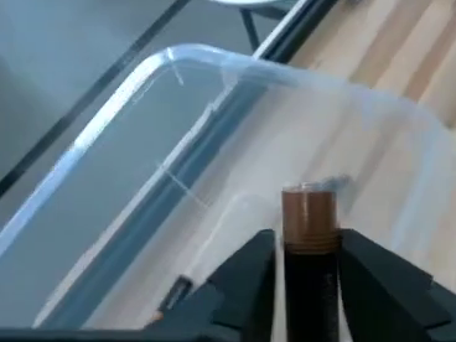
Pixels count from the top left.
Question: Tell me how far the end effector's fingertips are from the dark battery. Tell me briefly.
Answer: Estimated at 11 mm.

